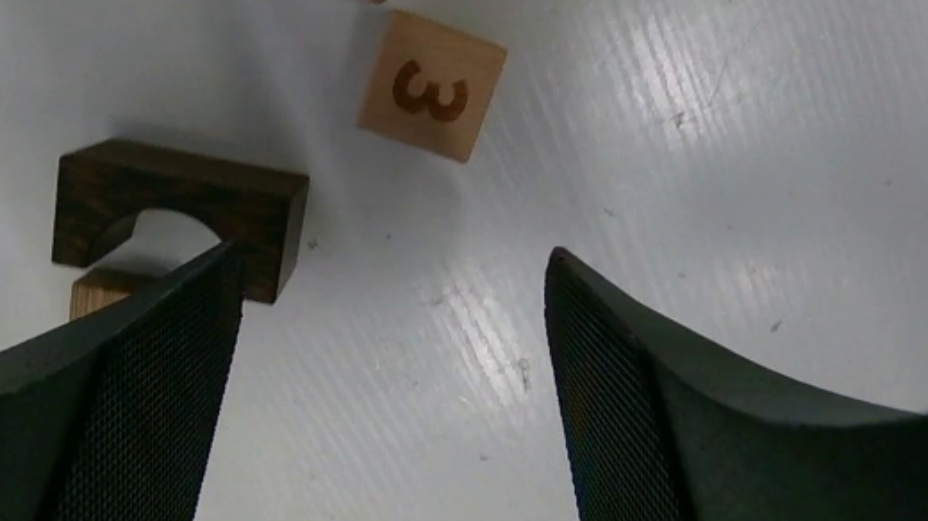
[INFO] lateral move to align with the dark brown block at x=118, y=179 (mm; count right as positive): -70
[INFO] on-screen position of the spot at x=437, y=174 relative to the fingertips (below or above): above
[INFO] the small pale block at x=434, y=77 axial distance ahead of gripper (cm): 4.4
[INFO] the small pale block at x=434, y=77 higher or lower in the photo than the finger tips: higher
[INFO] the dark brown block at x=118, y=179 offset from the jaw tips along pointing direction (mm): 29
